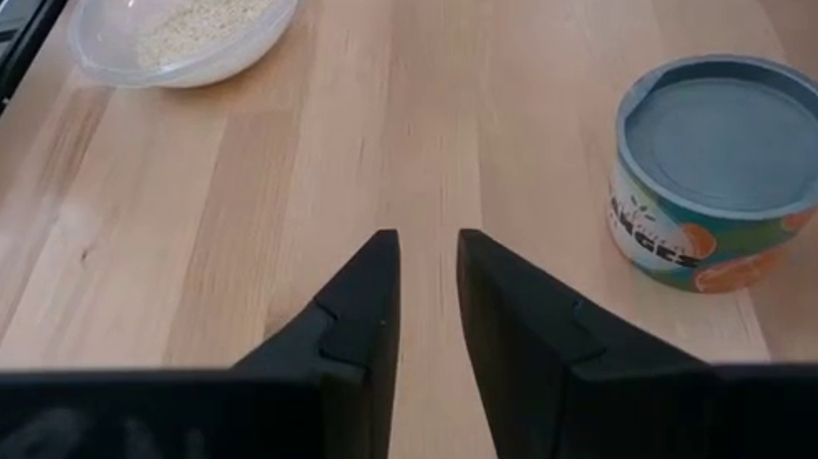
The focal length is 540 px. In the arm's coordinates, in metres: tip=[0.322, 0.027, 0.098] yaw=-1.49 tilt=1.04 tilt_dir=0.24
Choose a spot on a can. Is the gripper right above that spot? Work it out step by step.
Can: at (735, 135)
Spot straight below the gripper: (494, 400)
Gap right in the image ≈ 0.090 m
Gap up in the image ≈ 0.064 m
Image right, in the arm's axes = (cos(yaw), sin(yaw)) = (cos(-1.49), sin(-1.49)) = (0.081, -0.997)
Image up, in the arm's axes = (-sin(yaw), cos(yaw)) = (0.997, 0.081)
Move = gap right × image right + gap up × image up = 0.090 × (0.081, -0.997) + 0.064 × (0.997, 0.081) = (0.071, -0.085) m
Target = tip + move = (0.322, 0.027) + (0.071, -0.085) = (0.393, -0.058) m
Distance to move = √(0.071² + (-0.085)²) = 0.111 m
Lined up (within 0.02 m)? 0.111 ≥ 0.02, so no
